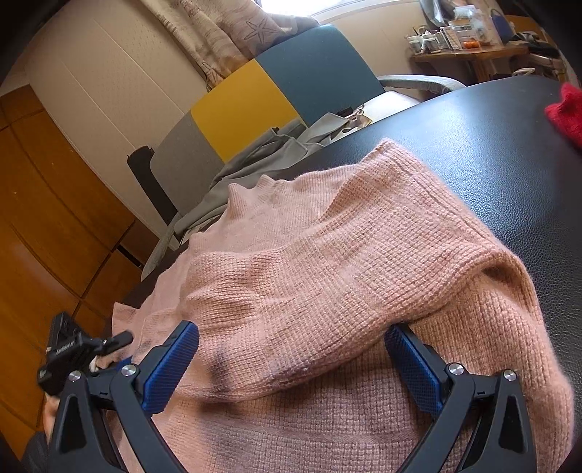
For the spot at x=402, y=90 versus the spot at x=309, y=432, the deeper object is the spot at x=402, y=90.
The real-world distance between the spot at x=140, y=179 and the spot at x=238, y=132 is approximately 68.7 cm.
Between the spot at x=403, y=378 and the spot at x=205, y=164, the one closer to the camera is the spot at x=403, y=378.
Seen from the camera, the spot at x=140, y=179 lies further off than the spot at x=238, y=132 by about 22.4 cm.
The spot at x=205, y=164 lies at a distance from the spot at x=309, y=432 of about 102.3 cm.
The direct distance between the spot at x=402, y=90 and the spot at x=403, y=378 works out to 90.2 cm.
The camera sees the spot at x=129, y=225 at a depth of 125.4 cm.
